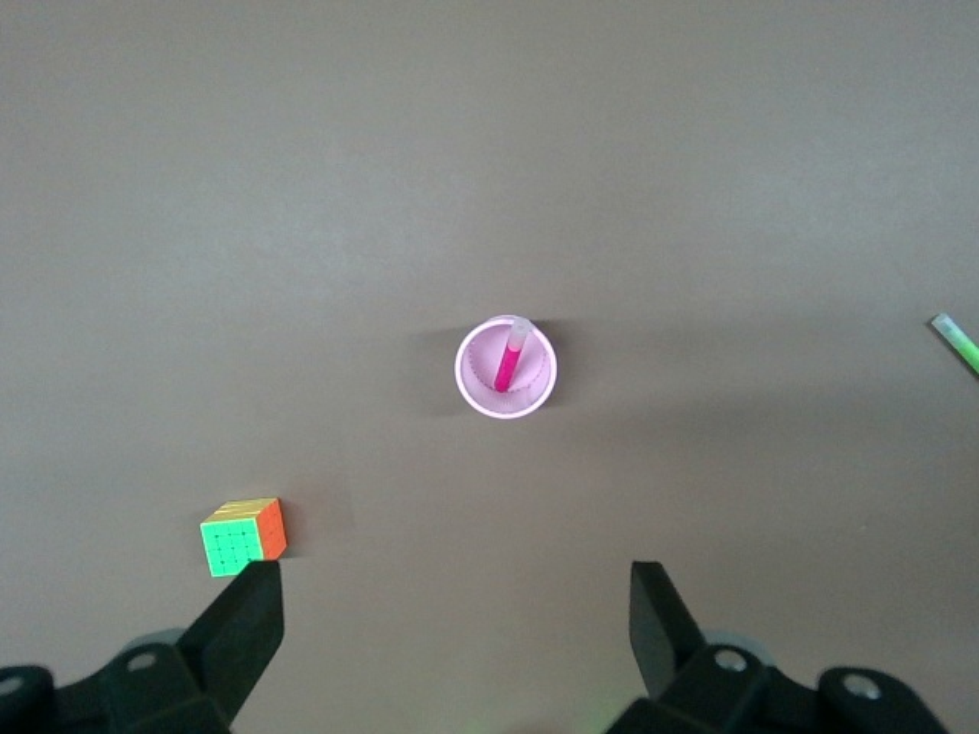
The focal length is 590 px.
**Project the fingertip-to-pink marker located at (508, 360) vector onto the approach axis: how long is it?**
~41.2 centimeters.

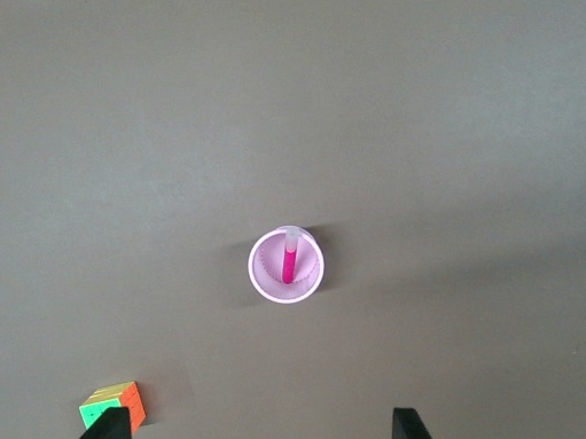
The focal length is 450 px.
**Project the fingertip-to-pale pink cup located at (287, 265) vector onto the approach axis: how long is it?**
~42.5 centimeters.

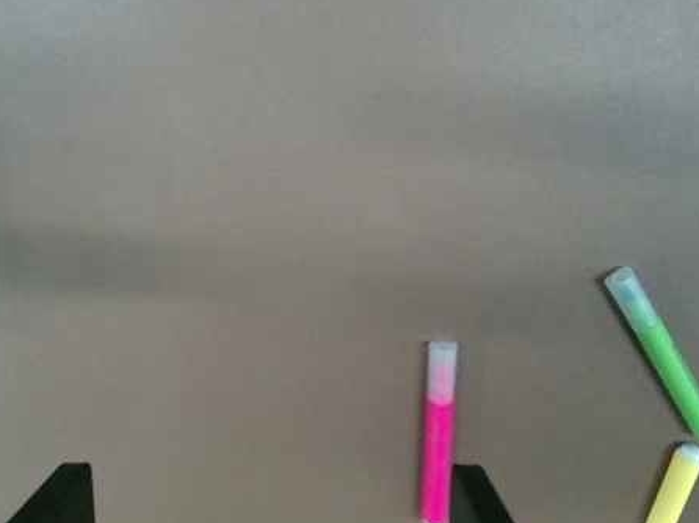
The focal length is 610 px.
**Project the fingertip-to-pink marker located at (438, 440) vector onto the approach axis: how long is it?**
~19.7 centimeters.

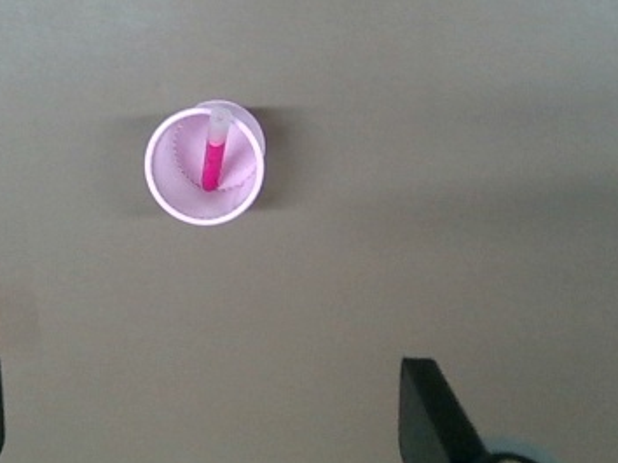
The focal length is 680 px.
**Project the fingertip-to-cup located at (205, 165) vector onto the approach axis: how long is it?**
~40.5 centimeters.

